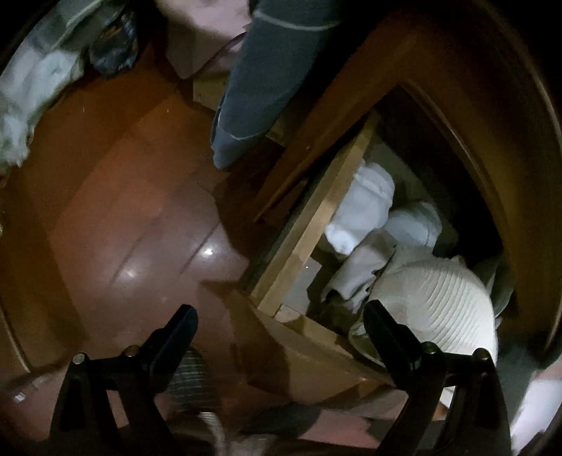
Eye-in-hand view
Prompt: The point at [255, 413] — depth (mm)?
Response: 362mm

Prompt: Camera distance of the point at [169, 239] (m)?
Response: 0.371m

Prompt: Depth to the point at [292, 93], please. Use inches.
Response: 4.4in

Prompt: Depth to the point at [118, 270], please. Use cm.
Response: 33.5cm

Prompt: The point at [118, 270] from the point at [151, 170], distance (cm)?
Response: 21.1cm

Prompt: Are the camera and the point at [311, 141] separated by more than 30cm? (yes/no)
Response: no

